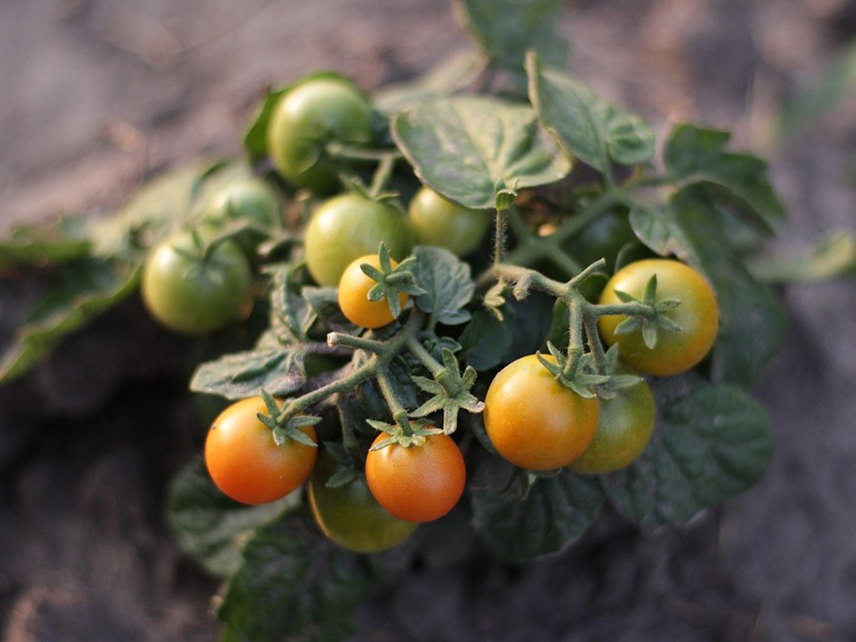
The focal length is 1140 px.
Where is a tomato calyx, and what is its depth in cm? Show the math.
Position in the image: (448, 392)
Edge pixels: (447, 434), (448, 349)
Size in the image = sqrt((448 - 447)**2 + (434 - 349)**2) = 85 px
Actual size ~ 1.8 cm
Depth = focal length * actual size / size in the image = 1140 * 1.8 / 85 = 24.1 cm
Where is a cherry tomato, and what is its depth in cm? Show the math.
Position in the image: (683, 315)
Edge pixels: (637, 261), (688, 369)
Size in the image = sqrt((688 - 637)**2 + (369 - 261)**2) = 119 px
Actual size ~ 2.8 cm
Depth = focal length * actual size / size in the image = 1140 * 2.8 / 119 = 26.8 cm
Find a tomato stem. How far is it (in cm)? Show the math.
Position in the image: (393, 401)
Edge pixels: (379, 369), (409, 436)
Size in the image = sqrt((409 - 379)**2 + (436 - 369)**2) = 73 px
Actual size ~ 1.6 cm
Depth = focal length * actual size / size in the image = 1140 * 1.6 / 73 = 25.0 cm
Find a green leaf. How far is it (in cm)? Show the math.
Position in the image: (726, 279)
Edge pixels: (671, 201), (766, 362)
Size in the image = sqrt((766 - 671)**2 + (362 - 201)**2) = 187 px
Actual size ~ 5.1 cm
Depth = focal length * actual size / size in the image = 1140 * 5.1 / 187 = 31.1 cm
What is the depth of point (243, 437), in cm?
25.0
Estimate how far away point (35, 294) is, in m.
0.361
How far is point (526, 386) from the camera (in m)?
0.242
